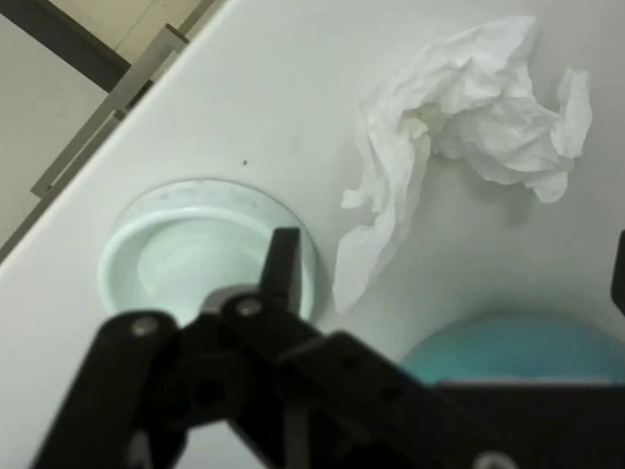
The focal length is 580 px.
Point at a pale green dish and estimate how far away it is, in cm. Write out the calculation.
Pixel: (187, 247)
Endpoints: (101, 256), (314, 245)
Span in the image = √((314 - 101)² + (256 - 245)²) = 213 px
Real span ≈ 9.3 cm
Depth = focal length · real span / span in the image = 580 · 9.3 / 213 = 25.3 cm
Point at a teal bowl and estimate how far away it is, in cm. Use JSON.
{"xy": [533, 350], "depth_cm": 24.9}
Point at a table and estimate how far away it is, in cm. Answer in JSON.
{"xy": [278, 96], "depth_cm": 23.8}
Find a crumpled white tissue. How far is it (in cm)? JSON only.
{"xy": [469, 106], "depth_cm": 21.0}
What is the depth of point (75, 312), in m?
0.299
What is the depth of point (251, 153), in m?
0.251
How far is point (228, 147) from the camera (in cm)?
24.9
